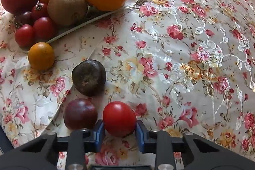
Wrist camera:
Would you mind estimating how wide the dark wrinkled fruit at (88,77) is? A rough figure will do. 0.04 metres or so.
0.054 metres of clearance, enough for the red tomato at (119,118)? Yep.
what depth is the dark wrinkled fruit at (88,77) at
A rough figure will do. 0.16 metres or so.
